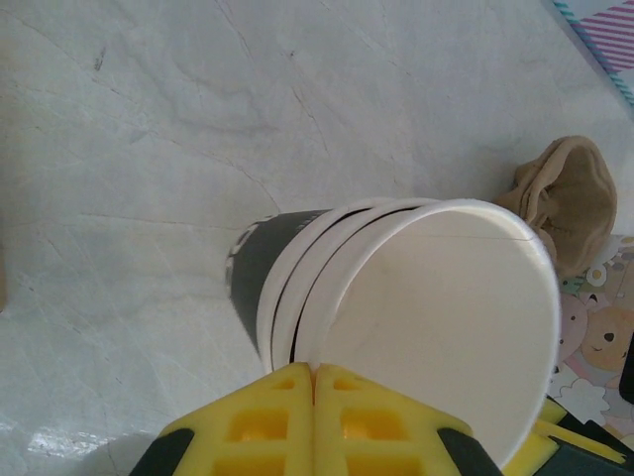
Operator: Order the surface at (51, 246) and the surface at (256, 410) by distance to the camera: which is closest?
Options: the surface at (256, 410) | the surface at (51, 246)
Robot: the surface at (256, 410)
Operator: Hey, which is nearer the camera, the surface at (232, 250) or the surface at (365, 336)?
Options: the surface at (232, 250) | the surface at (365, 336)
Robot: the surface at (365, 336)
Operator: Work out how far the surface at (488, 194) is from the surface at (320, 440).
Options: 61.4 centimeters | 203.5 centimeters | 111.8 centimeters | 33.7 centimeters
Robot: 33.7 centimeters
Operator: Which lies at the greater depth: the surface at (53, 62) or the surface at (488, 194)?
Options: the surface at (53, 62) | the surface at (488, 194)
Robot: the surface at (488, 194)
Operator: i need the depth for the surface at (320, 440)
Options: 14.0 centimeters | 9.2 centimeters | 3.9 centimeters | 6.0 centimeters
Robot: 6.0 centimeters
